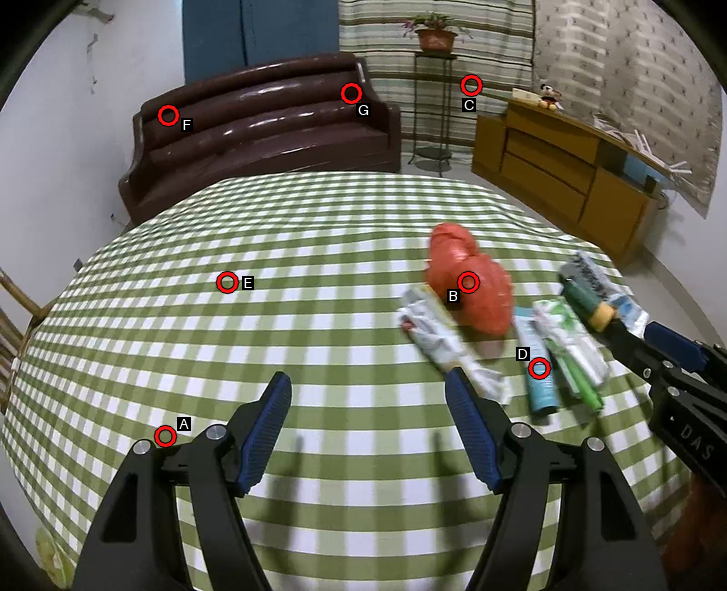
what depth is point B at 16.5 cm.
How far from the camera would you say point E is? Roughly 22.9 cm from the viewpoint.
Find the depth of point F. 123.8 cm.
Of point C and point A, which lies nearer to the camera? The closer one is point A.
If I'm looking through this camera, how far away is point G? Its depth is about 167.7 cm.
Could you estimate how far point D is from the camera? Around 14.3 cm.
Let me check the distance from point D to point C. Roughly 225.2 cm.
